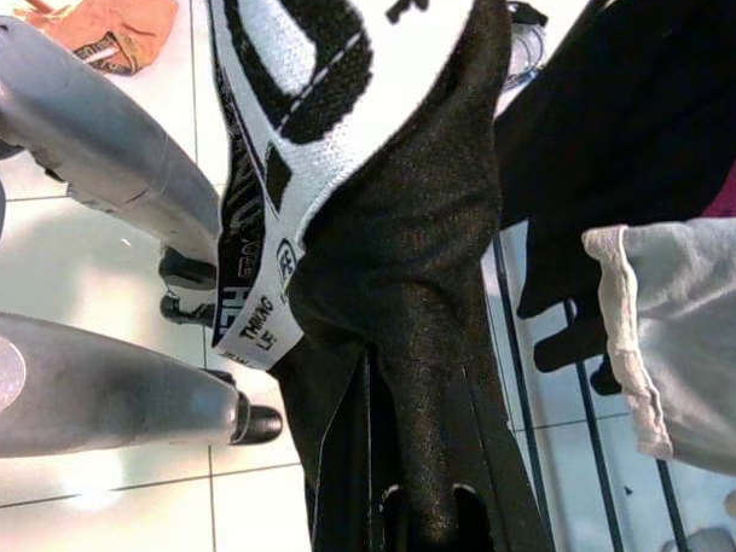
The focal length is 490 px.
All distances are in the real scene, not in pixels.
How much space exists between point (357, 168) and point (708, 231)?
23.5cm

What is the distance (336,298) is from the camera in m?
0.080

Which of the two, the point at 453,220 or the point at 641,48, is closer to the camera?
the point at 453,220

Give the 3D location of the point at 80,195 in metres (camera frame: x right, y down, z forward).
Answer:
(-0.238, -0.067, 0.398)

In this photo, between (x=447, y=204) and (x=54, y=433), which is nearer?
(x=447, y=204)

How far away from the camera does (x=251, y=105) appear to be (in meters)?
0.072

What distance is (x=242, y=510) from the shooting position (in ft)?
2.545

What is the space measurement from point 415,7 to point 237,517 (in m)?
0.850

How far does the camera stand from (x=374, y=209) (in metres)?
0.070

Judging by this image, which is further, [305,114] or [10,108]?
[10,108]

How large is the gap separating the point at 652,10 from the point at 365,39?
32.8cm

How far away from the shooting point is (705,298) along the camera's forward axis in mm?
247

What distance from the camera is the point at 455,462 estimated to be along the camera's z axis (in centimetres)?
6.8

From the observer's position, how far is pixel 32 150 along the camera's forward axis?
34.8 cm

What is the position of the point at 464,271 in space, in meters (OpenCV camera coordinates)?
(0.015, -0.001, 0.074)

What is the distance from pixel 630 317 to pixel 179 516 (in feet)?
2.437

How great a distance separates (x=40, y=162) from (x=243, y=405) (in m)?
0.319

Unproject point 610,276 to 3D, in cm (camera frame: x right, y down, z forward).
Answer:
(13.7, 0.0, 27.7)

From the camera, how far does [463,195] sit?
0.071 metres

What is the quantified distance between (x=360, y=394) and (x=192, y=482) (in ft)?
2.680

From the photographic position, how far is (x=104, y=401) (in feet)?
1.078
